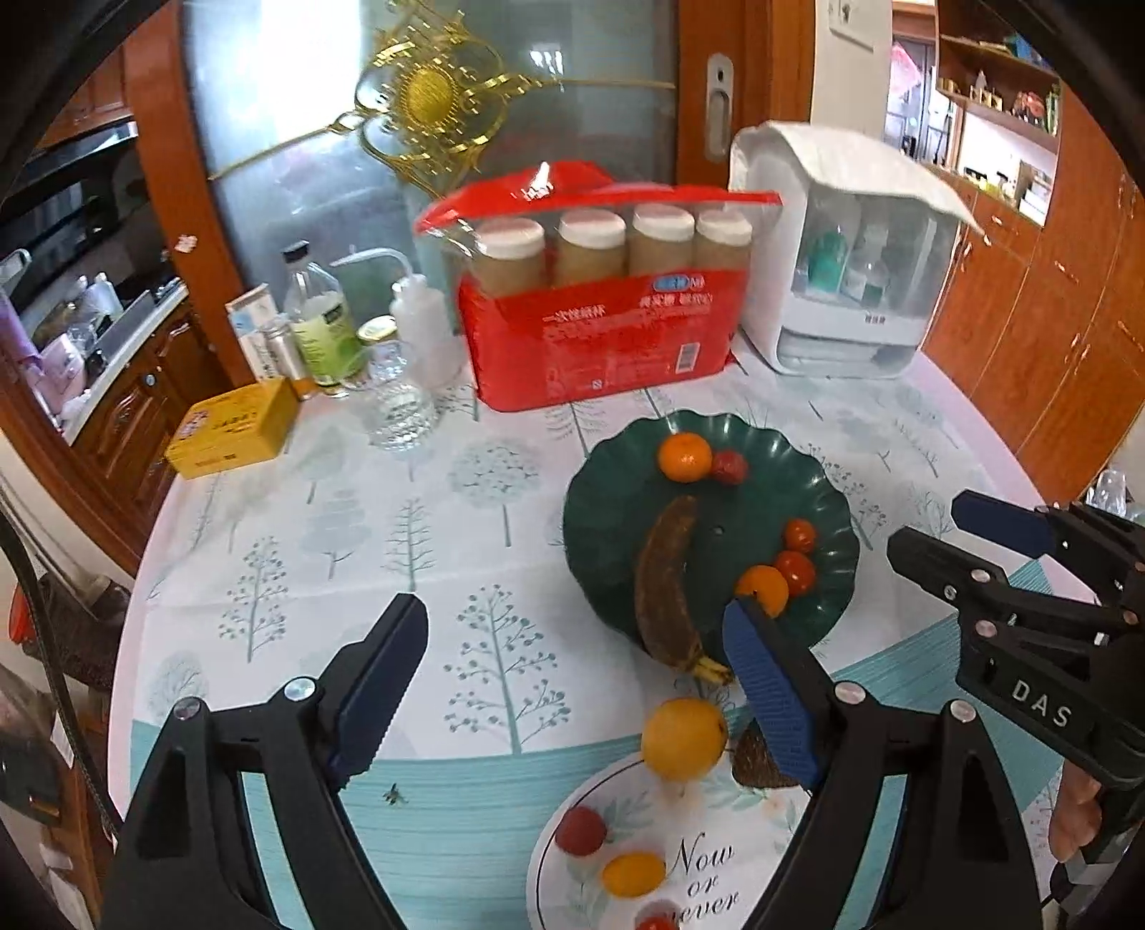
Held up as a printed transparency and seen from its printed side, which side of the small orange citrus at [685, 453] would the bottle at [315, 308] be on, right or left?
=> left
Which way would a fan aimed from the small orange citrus at [685, 453] at the bottle at [315, 308] push the air, right or left as seen by the camera?
=> left
A curtain is lowered over the photo from its top edge. Which of the bottle at [315, 308] or the small orange citrus at [685, 453] gets covered first?
=> the bottle
